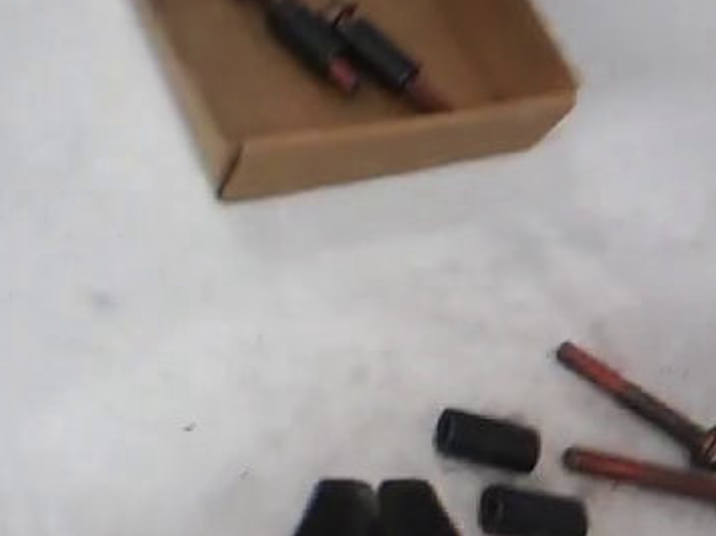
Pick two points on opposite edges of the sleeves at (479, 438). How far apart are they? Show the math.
Actual span ≈ 3.8 cm
Edges: (437, 429), (539, 453)
Span in pixels = √((539 - 437)² + (453 - 429)²) = 105 px
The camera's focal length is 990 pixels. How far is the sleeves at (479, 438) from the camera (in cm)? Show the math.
Depth = focal length · actual span / span in pixels = 990 · 3.8 / 105 = 35.8 cm
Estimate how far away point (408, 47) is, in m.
0.45
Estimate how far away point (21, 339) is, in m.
0.32
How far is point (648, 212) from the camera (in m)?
0.45
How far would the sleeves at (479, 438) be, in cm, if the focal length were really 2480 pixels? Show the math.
Depth = focal length · actual span / span in pixels = 2480 · 3.8 / 105 = 89.8 cm
